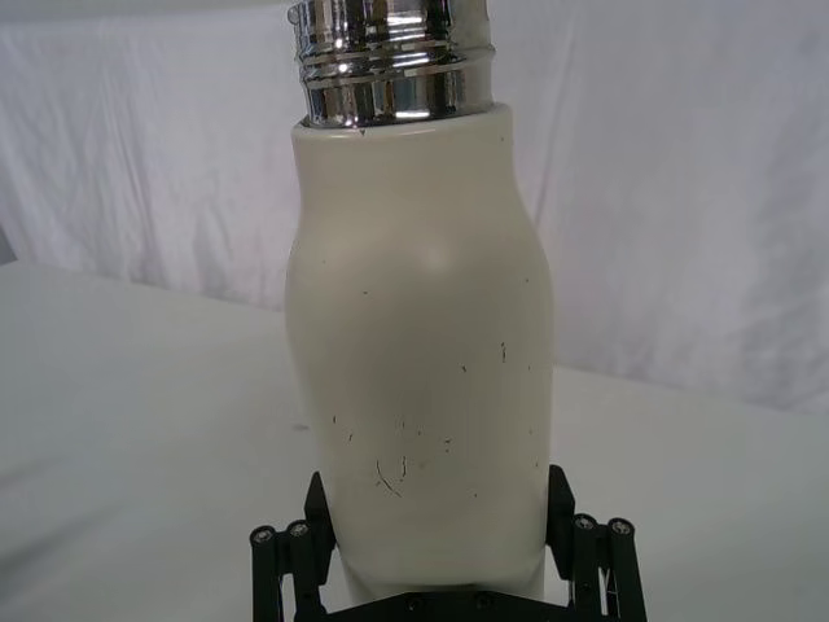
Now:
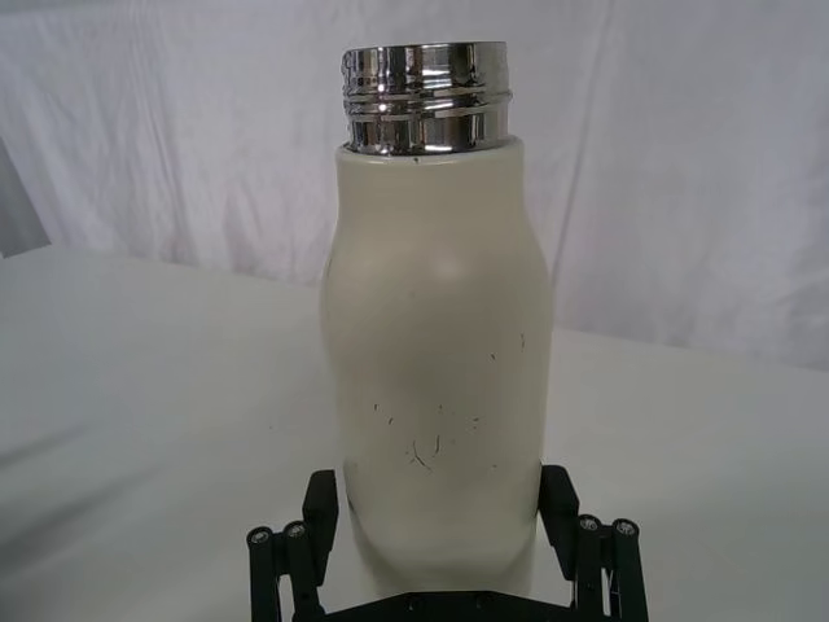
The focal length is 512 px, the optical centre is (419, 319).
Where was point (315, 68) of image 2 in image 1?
[285, 94]
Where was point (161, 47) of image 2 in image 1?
[131, 67]
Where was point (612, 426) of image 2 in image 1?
[570, 470]
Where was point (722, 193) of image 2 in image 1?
[684, 232]
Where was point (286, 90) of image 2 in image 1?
[257, 115]
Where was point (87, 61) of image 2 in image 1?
[55, 78]
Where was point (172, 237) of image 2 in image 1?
[142, 257]
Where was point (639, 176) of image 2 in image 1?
[604, 213]
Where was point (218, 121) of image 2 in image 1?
[188, 143]
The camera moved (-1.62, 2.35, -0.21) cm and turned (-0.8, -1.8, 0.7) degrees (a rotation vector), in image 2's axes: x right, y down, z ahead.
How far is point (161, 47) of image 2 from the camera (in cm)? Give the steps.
In image 1: (131, 67)
Lens distortion: small
Without the rotation = (131, 67) rotated by (0.8, 1.8, -0.7) degrees = (147, 66)
Disparity in y = 66 − 47 = 19 px
Pixels from centre = 66 − 319 = -253 px
Depth = (focal length × move down − pixels from centre × move ahead) ÷ disparity = (512 × 2.35 − (-253) × (-0.21)) ÷ 19 = (1203.2 − 53.13) ÷ 19 = 1150.07 ÷ 19 = 60.5 cm
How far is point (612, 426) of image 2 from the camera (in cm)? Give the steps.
In image 1: (570, 470)
Lens distortion: small
Without the rotation = (570, 470) rotated by (0.8, 1.8, -0.7) degrees = (589, 462)
Disparity in y = 462 − 426 = 36 px
Pixels from centre = 462 − 319 = 143 px
Depth = (focal length × move down − pixels from centre × move ahead) ÷ disparity = (512 × 2.35 − 143 × (-0.21)) ÷ 36 = (1203.2 − (-30.03)) ÷ 36 = 1233.23 ÷ 36 = 34.3 cm
